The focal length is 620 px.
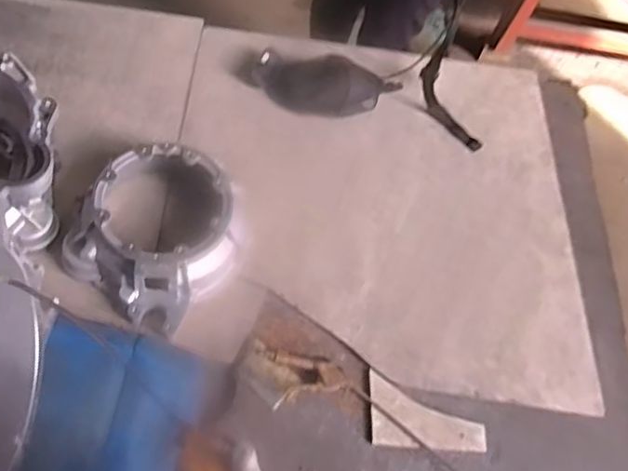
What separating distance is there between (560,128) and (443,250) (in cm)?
49.6

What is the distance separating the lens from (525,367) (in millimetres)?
1242

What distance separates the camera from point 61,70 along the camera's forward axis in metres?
1.359

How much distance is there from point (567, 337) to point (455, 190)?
346 mm

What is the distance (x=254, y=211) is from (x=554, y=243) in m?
0.624

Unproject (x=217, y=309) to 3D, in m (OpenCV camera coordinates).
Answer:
(-0.179, 0.133, 1.133)

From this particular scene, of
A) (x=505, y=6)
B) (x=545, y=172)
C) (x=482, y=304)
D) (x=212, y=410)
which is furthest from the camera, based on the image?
(x=505, y=6)

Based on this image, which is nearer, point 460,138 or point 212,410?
point 212,410

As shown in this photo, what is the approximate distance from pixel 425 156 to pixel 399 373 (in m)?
0.491

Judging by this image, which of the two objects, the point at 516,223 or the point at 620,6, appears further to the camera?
the point at 620,6

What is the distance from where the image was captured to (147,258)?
103.3 centimetres

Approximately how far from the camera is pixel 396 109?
145.5cm

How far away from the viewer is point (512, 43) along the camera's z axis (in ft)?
7.457

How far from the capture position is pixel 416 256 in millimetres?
1298

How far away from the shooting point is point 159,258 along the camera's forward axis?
1.040 meters

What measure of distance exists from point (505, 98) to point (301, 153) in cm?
52.1

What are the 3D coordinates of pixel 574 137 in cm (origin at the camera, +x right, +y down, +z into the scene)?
(59.4, -23.6, 157.5)

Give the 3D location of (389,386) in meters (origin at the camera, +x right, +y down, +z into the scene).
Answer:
(0.123, 0.261, 1.157)

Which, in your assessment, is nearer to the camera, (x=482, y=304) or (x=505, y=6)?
(x=482, y=304)

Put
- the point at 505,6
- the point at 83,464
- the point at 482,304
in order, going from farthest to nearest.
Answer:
1. the point at 505,6
2. the point at 482,304
3. the point at 83,464

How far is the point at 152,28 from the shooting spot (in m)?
1.501

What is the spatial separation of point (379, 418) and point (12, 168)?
78.7 cm

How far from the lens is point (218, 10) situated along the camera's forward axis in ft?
7.521
